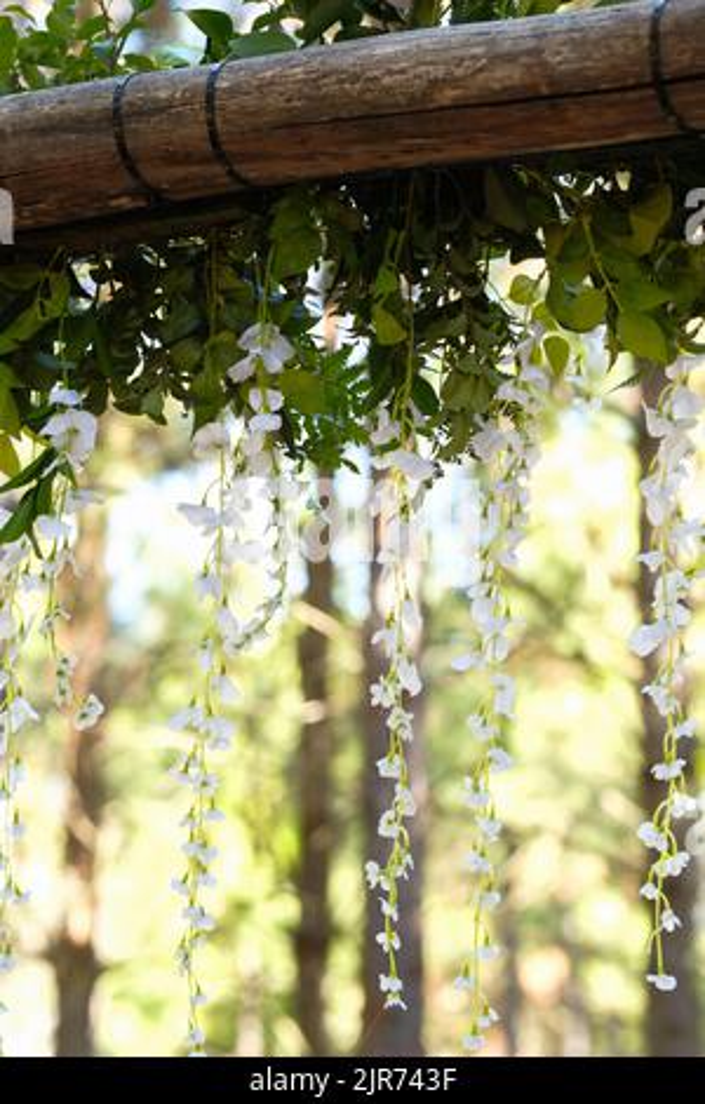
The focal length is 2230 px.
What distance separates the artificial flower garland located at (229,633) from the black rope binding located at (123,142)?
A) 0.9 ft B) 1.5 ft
B
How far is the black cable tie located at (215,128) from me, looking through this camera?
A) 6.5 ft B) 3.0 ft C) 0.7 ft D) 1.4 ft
A
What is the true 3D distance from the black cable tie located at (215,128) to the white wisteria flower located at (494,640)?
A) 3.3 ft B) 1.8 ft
B
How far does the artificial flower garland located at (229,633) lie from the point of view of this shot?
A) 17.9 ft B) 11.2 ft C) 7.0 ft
C
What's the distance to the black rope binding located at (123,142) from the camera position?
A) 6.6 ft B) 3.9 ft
A
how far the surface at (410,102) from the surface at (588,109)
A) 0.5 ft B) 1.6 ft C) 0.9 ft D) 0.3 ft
A
